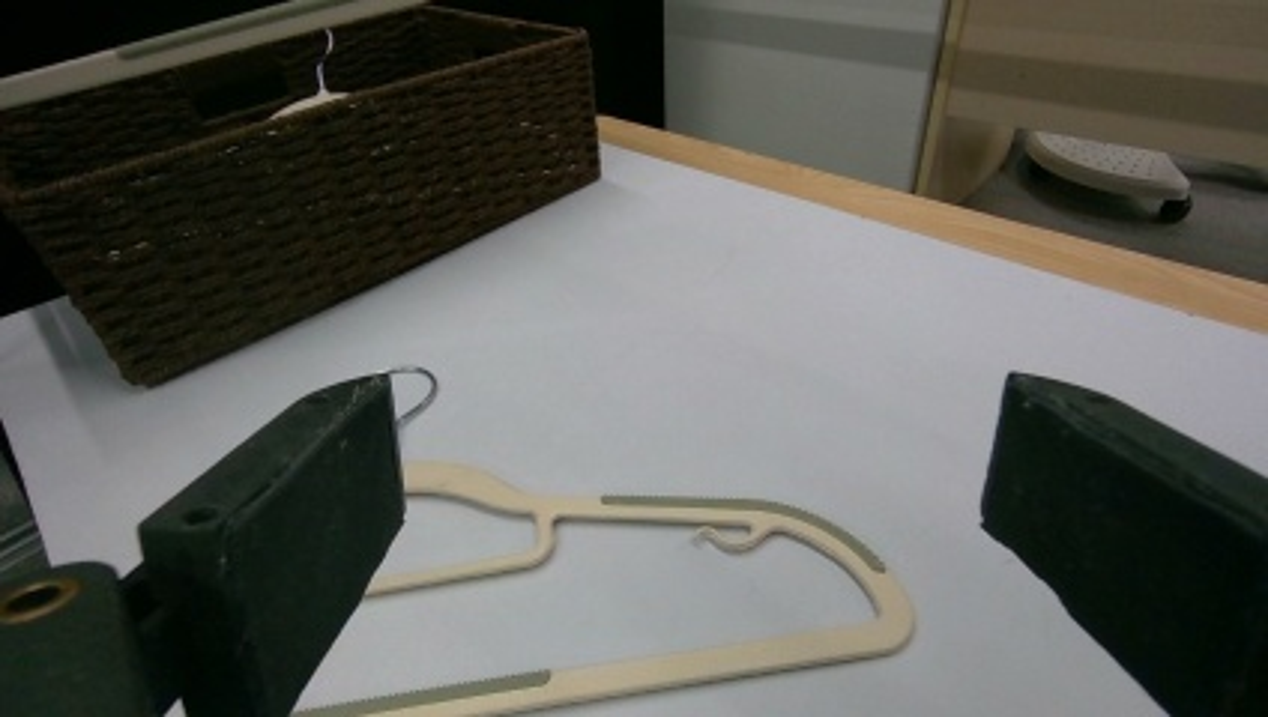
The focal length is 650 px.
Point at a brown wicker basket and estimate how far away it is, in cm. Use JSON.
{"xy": [213, 216], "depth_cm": 36.9}
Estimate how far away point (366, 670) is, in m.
0.239
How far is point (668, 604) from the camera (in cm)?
25.0
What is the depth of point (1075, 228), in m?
1.577
